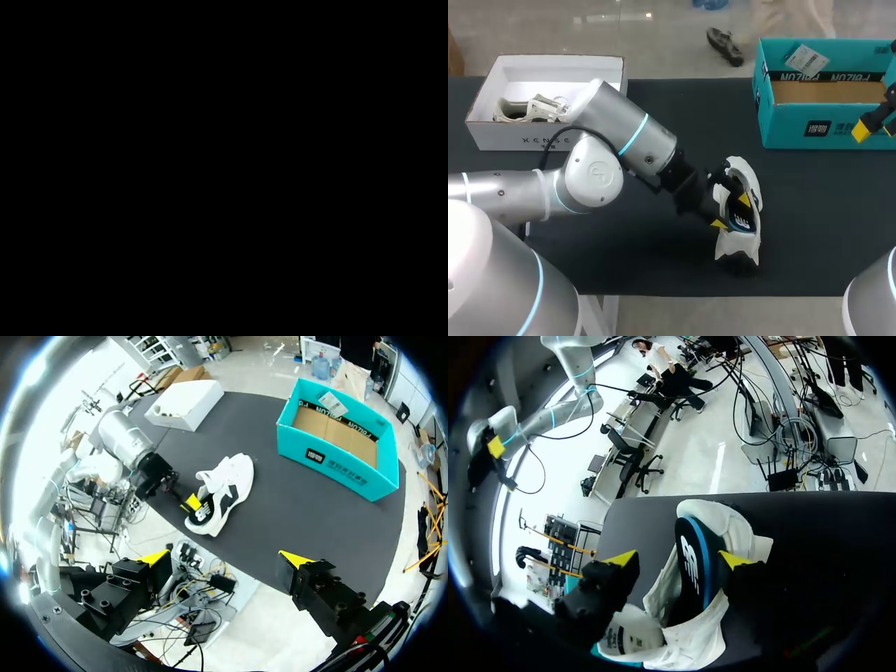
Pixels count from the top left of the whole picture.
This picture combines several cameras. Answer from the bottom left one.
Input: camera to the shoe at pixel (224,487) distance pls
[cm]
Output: The camera is 40.6 cm from the shoe at pixel (224,487).
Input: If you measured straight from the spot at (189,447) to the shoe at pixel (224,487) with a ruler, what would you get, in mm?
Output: Around 323 mm, point to point.
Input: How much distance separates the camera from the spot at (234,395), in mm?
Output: Close to 616 mm.
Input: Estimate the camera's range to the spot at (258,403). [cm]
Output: Depth: 55.7 cm.
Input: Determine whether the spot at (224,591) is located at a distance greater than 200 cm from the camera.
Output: No.
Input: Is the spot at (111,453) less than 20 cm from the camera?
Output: No.
